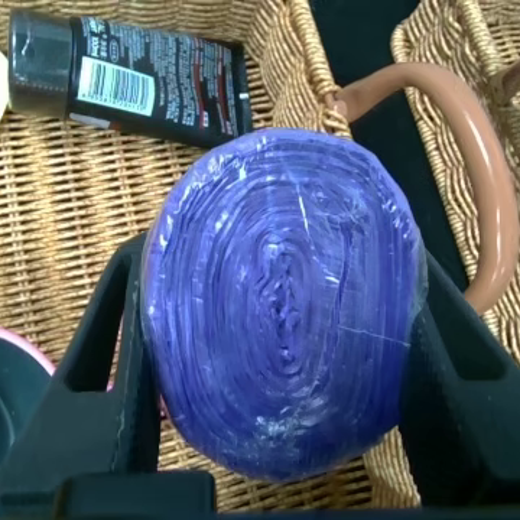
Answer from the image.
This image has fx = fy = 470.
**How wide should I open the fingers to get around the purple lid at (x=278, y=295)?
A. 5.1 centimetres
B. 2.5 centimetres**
A

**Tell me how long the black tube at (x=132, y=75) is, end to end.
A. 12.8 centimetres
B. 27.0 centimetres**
A

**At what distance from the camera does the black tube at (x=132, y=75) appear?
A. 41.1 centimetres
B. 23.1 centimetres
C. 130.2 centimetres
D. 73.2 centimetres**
B

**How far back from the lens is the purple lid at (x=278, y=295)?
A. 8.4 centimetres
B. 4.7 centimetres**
A

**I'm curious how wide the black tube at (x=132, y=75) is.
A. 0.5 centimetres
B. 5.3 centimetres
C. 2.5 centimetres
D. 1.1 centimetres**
B

